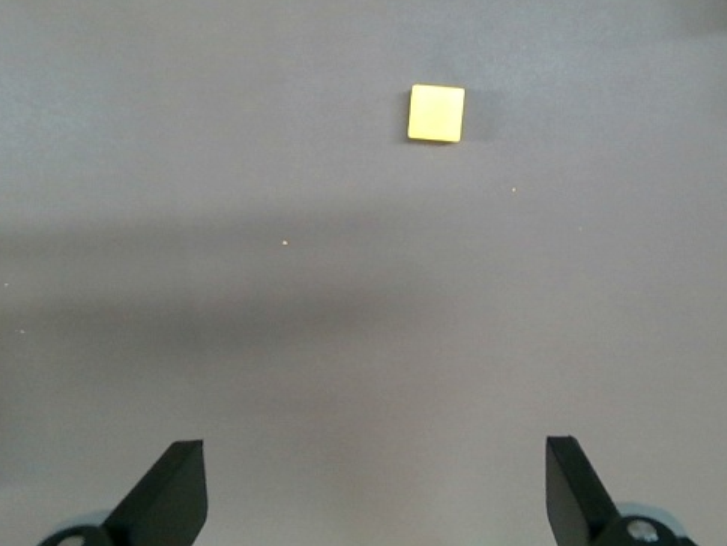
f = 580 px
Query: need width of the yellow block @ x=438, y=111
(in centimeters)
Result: 5.3 cm.
